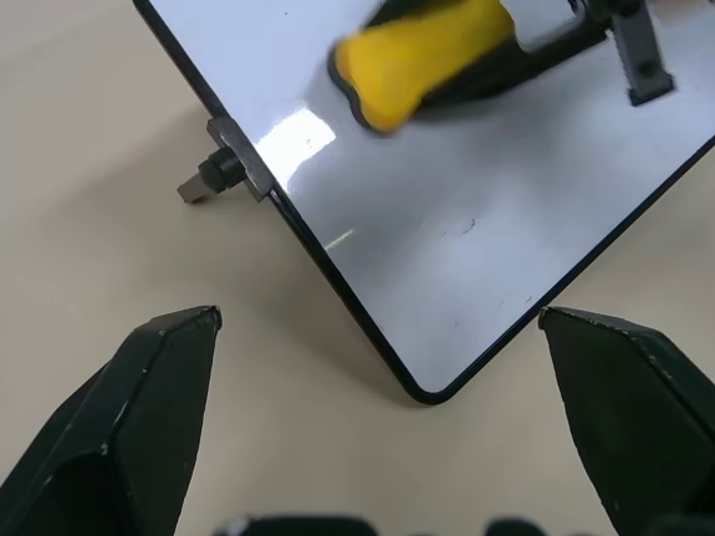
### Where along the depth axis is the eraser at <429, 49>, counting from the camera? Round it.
17 cm

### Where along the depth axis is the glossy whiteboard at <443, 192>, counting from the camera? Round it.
19 cm

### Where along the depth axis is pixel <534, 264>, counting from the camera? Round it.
20 cm

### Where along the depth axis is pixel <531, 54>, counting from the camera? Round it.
17 cm

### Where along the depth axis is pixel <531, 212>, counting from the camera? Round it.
20 cm

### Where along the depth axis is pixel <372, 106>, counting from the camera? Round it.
17 cm

